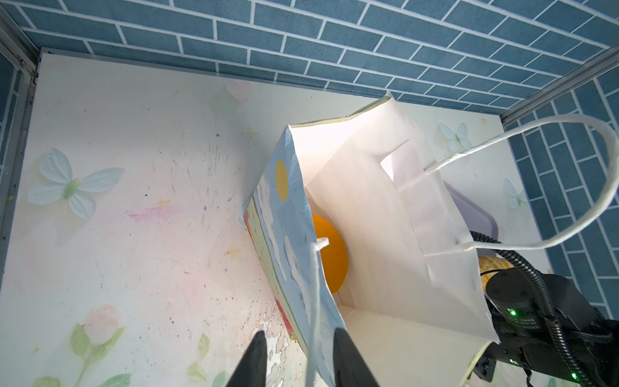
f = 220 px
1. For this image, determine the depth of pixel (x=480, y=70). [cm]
58.7 cm
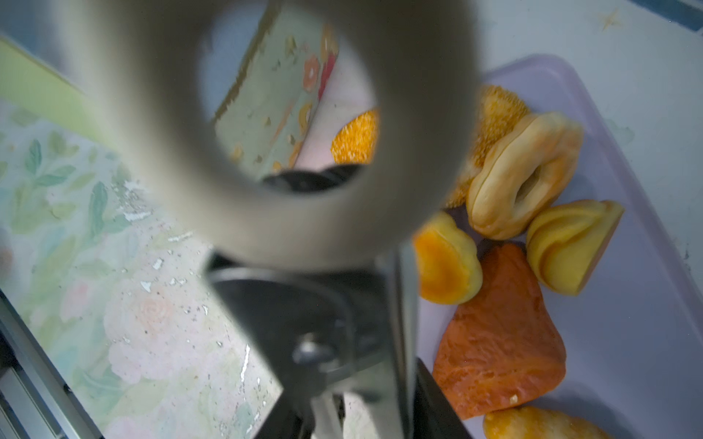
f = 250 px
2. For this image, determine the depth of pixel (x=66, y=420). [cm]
25.7 cm
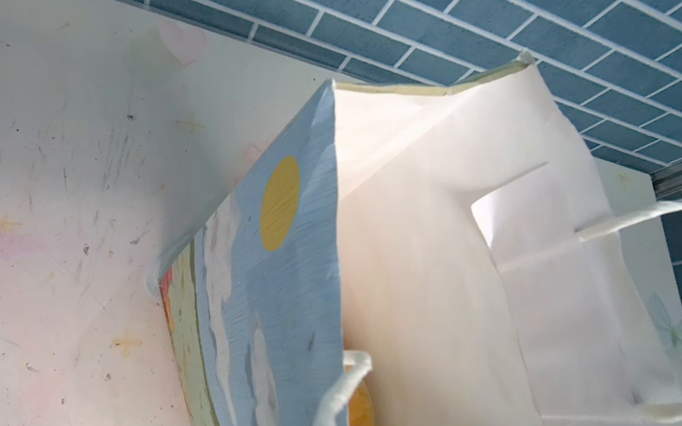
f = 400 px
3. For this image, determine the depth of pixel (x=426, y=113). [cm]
18.0 cm
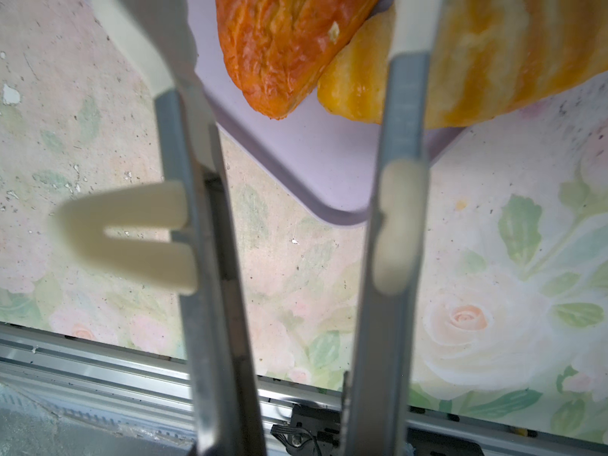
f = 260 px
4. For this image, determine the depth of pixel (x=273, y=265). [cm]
21.9 cm
